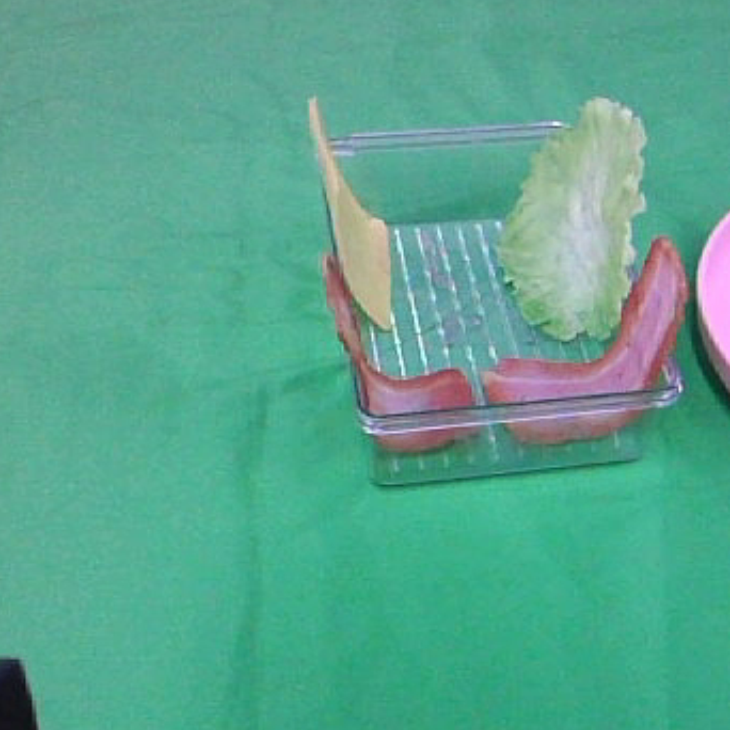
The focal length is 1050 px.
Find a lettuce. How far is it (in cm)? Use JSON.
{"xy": [566, 250], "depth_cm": 49.3}
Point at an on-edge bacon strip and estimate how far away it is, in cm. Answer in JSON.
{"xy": [442, 389], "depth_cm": 44.0}
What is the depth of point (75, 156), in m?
0.580
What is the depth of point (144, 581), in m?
0.414
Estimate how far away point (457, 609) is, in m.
0.412
